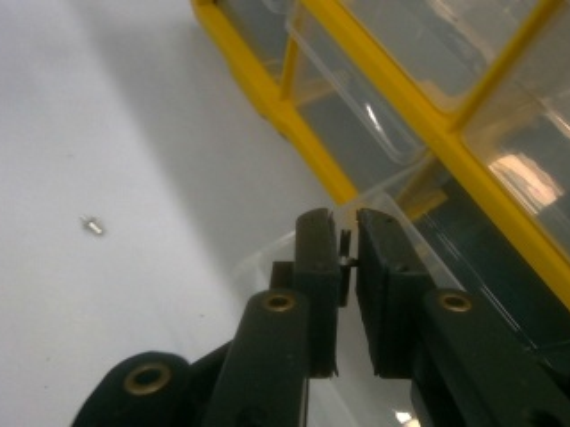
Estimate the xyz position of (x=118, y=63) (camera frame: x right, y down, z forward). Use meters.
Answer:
(-0.133, -0.121, 0.317)

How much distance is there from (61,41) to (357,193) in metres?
0.27

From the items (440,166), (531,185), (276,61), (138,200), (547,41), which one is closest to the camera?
(547,41)

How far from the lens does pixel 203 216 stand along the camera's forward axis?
0.865ft

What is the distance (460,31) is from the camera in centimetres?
15.0

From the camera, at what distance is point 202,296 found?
238mm

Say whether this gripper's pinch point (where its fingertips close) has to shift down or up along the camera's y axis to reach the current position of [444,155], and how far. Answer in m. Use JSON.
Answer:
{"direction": "up", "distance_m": 0.033}

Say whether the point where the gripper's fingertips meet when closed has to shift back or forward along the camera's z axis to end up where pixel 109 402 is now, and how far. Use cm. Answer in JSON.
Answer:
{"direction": "back", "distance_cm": 6.0}

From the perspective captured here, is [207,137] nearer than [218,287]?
No

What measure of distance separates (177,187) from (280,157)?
0.259ft

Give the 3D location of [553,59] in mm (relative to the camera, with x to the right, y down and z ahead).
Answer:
(91, -52, 125)

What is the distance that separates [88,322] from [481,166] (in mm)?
220

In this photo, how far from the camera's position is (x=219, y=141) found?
11.62 inches

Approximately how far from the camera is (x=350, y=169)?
258 mm

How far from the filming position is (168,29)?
0.34 meters

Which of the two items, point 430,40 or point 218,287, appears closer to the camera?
point 430,40

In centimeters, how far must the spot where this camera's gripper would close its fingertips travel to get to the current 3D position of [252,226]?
15.8

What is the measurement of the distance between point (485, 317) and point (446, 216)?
216 millimetres

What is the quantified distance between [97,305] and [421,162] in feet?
0.64

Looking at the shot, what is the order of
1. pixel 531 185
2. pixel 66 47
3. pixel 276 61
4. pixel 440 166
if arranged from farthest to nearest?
1. pixel 66 47
2. pixel 276 61
3. pixel 440 166
4. pixel 531 185

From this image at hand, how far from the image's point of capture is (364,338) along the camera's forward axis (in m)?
0.24

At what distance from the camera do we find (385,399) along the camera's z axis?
0.734 ft

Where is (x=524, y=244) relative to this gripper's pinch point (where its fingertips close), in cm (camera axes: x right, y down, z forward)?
(8.4, 0.6, 4.3)

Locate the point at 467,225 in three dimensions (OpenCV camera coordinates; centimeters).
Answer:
(12.5, 0.8, 25.8)

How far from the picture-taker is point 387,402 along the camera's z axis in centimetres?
22.3

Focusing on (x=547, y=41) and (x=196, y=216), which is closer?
(x=547, y=41)

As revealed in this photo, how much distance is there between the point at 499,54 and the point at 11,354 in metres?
0.27
